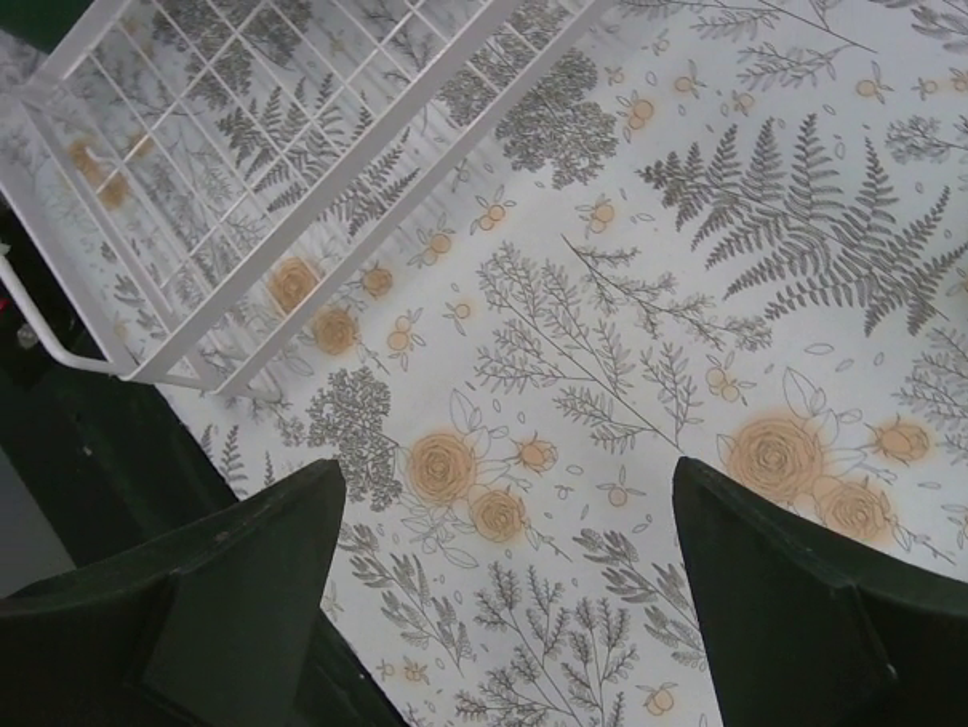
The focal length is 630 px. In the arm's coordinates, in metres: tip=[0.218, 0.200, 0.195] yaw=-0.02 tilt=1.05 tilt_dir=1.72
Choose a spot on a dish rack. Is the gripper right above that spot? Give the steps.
Dish rack: at (293, 100)
Going straight down, the gripper lands at: (611, 479)
Gap right in the image ≈ -0.196 m
Gap up in the image ≈ 0.240 m
Image right, in the arm's axes = (cos(yaw), sin(yaw)) = (cos(-0.02), sin(-0.02)) = (1.000, -0.020)
Image up, in the arm's axes = (-sin(yaw), cos(yaw)) = (0.020, 1.000)
Move = gap right × image right + gap up × image up = -0.196 × (1.000, -0.020) + 0.240 × (0.020, 1.000) = (-0.191, 0.244) m
New position = tip + move = (0.218, 0.200) + (-0.191, 0.244) = (0.027, 0.444) m
Distance to move = √((-0.191)² + 0.244²) = 0.310 m
Lined up (within 0.02 m)? 0.310 ≥ 0.02, so no
